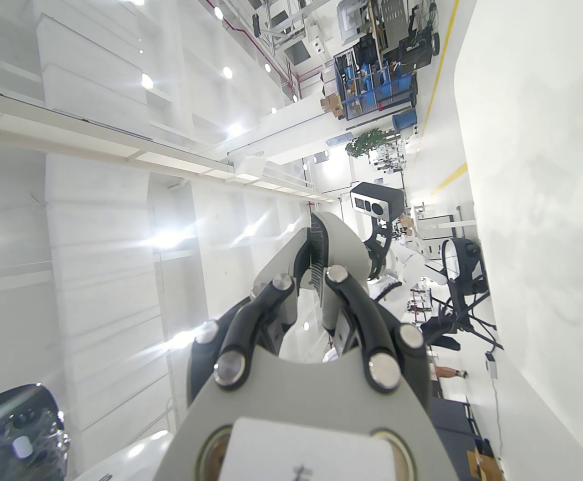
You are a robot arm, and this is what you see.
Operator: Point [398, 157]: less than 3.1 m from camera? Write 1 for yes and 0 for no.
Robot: 0
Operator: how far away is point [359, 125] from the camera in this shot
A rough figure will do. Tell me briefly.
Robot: The camera is separated from point [359, 125] by 5.2 m.
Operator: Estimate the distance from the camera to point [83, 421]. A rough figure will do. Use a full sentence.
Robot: The distance between the camera and point [83, 421] comes out to 3.0 m.
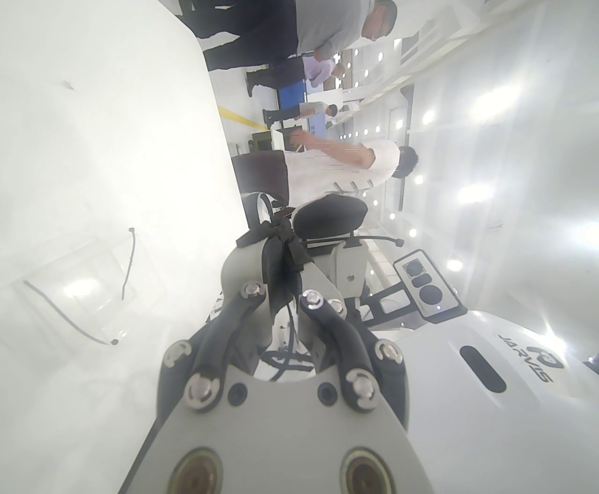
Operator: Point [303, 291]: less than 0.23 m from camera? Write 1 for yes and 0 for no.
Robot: 1
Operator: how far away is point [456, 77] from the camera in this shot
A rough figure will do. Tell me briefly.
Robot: The camera is separated from point [456, 77] by 3.6 m.
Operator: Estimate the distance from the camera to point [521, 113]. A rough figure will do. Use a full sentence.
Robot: The distance between the camera and point [521, 113] comes out to 2.8 m.
